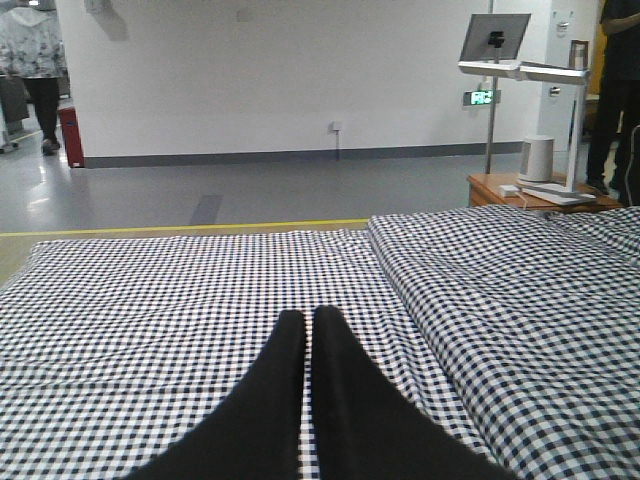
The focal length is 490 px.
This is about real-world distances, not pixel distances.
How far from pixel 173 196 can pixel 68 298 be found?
2.643 metres

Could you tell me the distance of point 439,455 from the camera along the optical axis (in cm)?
6.3

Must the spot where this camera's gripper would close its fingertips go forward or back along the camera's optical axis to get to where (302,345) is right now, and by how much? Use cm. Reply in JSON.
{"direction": "back", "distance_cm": 2.1}

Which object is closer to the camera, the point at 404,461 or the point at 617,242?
the point at 404,461

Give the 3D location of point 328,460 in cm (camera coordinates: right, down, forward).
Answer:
(0.4, 4.7, 9.6)

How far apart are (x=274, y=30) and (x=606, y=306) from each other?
156.23 inches

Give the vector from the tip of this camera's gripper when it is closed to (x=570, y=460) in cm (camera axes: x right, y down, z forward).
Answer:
(30.5, 25.2, 45.9)

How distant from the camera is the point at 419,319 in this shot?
0.983m

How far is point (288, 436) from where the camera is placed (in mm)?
68

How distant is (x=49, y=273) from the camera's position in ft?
4.252

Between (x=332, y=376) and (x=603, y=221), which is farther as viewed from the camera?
(x=603, y=221)

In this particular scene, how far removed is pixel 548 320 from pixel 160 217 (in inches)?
110.31

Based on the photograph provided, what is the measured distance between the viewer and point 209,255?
4.492ft

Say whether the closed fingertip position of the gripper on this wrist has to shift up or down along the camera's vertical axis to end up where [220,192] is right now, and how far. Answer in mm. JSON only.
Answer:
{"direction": "up", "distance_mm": 227}

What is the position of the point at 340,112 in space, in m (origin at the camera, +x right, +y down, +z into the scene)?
(0.298, -0.986, 4.607)

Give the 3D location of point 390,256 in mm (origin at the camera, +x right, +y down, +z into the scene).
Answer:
(203, 95, 1224)

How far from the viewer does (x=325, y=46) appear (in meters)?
4.411

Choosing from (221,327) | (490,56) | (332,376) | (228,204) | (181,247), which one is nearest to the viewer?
(332,376)

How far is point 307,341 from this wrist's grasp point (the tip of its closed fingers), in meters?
0.465

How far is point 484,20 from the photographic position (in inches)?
83.54

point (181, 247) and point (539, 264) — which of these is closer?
point (539, 264)

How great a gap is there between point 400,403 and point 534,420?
2.171 feet

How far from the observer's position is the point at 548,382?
0.706m

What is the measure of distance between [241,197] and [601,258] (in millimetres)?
2792

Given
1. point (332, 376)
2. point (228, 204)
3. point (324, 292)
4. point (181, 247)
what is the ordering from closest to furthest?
point (332, 376)
point (324, 292)
point (181, 247)
point (228, 204)

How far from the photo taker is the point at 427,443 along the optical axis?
0.067 metres

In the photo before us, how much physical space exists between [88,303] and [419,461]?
119.2 cm
